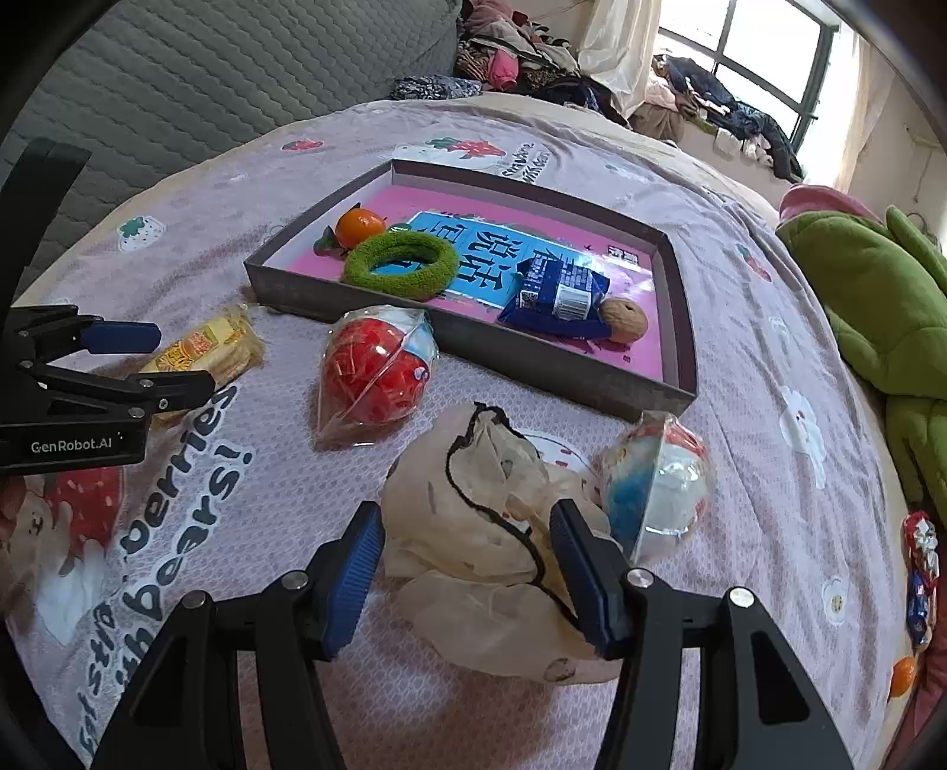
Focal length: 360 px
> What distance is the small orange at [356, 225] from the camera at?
Estimated at 9.2 inches.
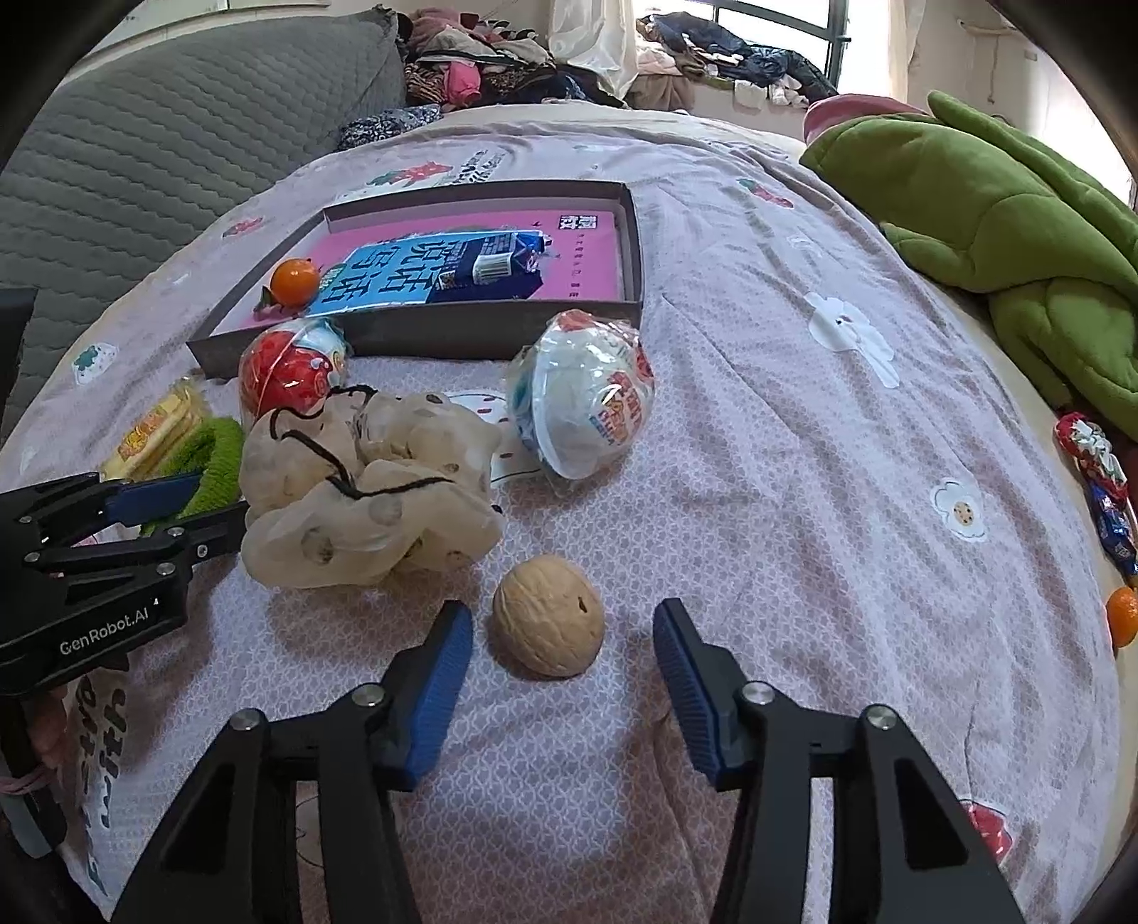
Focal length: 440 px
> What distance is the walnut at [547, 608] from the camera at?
Estimated at 4.5 inches.
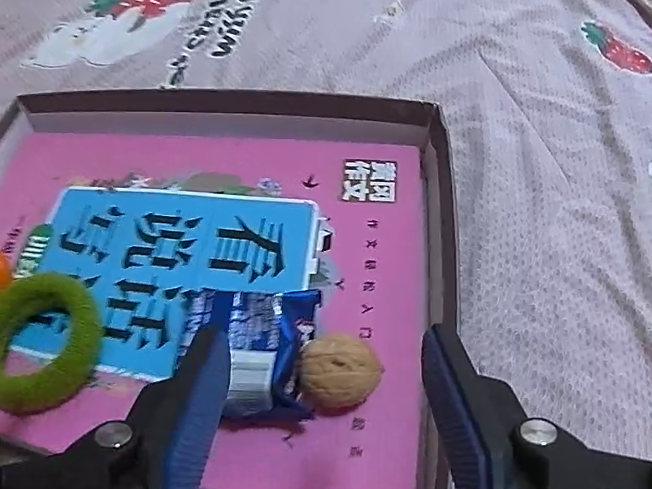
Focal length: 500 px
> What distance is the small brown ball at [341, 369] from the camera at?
Estimated at 7.7 inches.
